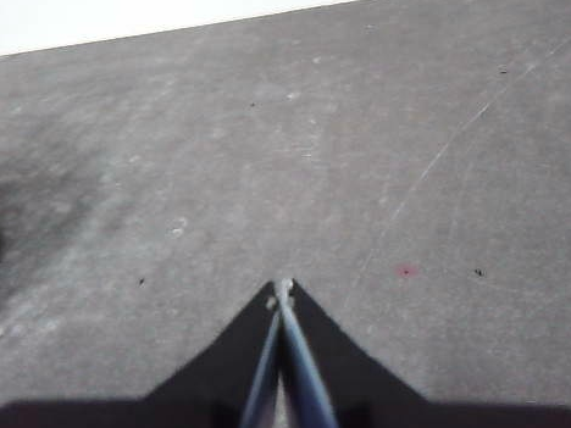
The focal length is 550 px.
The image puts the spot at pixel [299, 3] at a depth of 74 cm.
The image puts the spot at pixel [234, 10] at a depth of 76 cm.
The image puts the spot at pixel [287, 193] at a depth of 38 cm.
